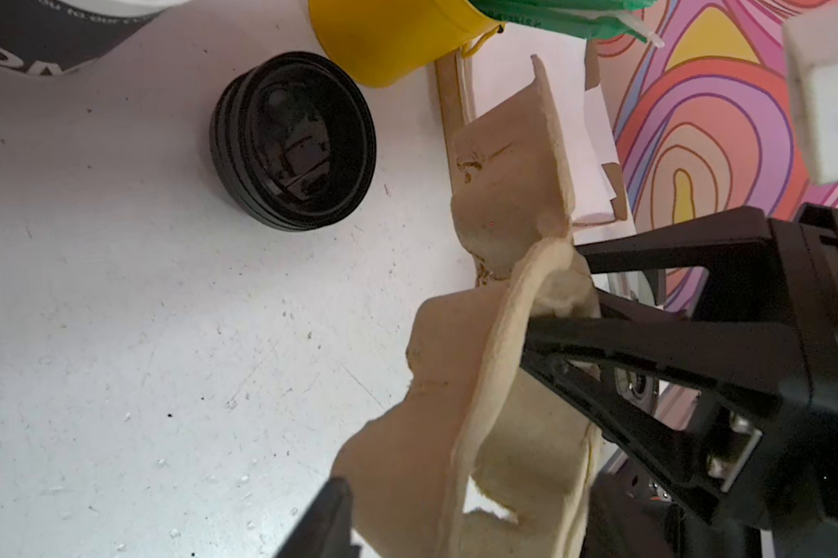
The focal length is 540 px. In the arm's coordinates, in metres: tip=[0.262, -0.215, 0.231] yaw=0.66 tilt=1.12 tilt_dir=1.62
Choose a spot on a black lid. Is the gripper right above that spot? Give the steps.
Black lid: pixel (292, 134)
Spot straight below the gripper: (71, 460)
Error right in the image: about 0.063 m
Error up in the image: about 0.156 m
Image right, in the arm's axes = (cos(yaw), sin(yaw)) = (cos(0.66), sin(0.66)) = (0.790, 0.613)
Image up, in the arm's axes = (-sin(yaw), cos(yaw)) = (-0.613, 0.790)
Move = error right * image right + error up * image up = 0.063 * (0.790, 0.613) + 0.156 * (-0.613, 0.790) = (-0.046, 0.162) m
New position = tip + move = (0.262, -0.215) + (-0.046, 0.162) = (0.216, -0.053) m
Length of the move = sqrt((-0.046)^2 + 0.162^2) = 0.168 m
Lined up (within 0.02 m)? 0.168 >= 0.02, so no
